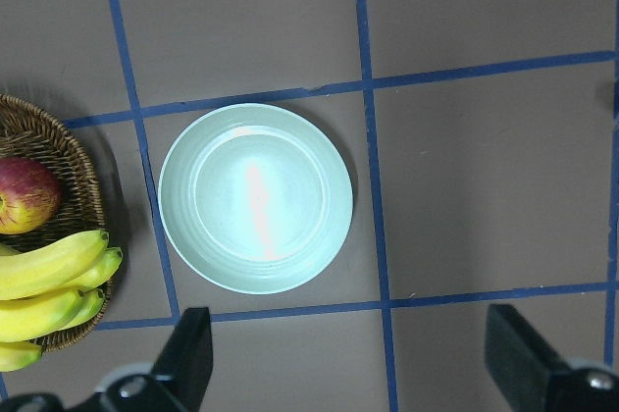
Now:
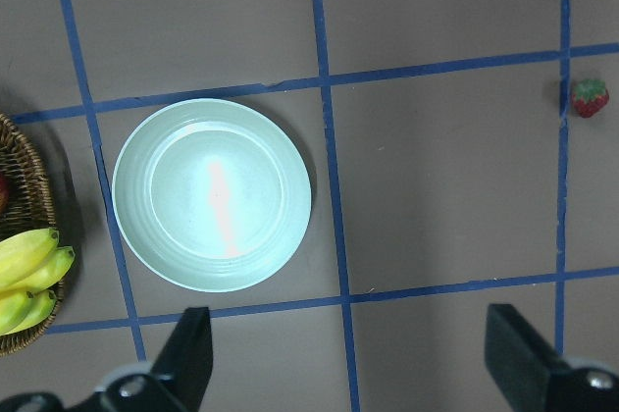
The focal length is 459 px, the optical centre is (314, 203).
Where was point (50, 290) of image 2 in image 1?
[99, 289]
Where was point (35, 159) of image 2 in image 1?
[86, 162]
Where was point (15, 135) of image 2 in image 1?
[68, 140]
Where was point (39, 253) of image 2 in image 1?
[90, 254]
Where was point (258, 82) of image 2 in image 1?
[300, 87]
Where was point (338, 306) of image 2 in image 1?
[378, 311]
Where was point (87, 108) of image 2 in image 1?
[135, 113]
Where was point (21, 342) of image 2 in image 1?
[71, 338]
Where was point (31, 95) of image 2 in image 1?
[83, 101]
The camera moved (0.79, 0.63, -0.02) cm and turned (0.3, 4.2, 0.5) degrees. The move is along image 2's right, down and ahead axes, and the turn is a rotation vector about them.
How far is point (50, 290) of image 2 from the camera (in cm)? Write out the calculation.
Same point in image 1: (99, 289)
Lens distortion: small
With the camera's turn undone = (99, 289) rotated by (-0.3, -4.2, -0.5) degrees = (57, 297)
Shift in x = 57 - 50 = 7 px, too small to triangulate
Estimated depth ≈ 45.3 cm
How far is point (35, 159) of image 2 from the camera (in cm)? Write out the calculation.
Same point in image 1: (86, 162)
Lens distortion: small
With the camera's turn undone = (86, 162) rotated by (-0.3, -4.2, -0.5) degrees = (42, 165)
Shift in x = 42 - 35 = 7 px, too small to triangulate
Estimated depth ≈ 43.9 cm
